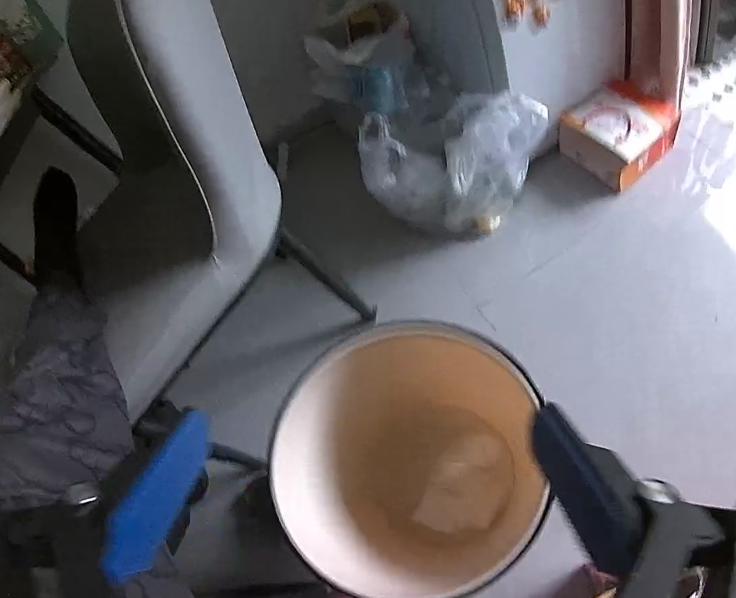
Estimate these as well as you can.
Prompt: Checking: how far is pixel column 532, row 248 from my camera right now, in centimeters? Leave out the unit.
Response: 80.2

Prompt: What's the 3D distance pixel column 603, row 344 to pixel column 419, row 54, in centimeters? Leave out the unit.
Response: 72.7

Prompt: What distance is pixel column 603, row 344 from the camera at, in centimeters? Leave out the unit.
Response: 66.2

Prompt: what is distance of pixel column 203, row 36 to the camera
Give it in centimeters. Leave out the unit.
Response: 33.4

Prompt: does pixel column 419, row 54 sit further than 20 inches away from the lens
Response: yes

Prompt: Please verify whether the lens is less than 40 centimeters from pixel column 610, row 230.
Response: no

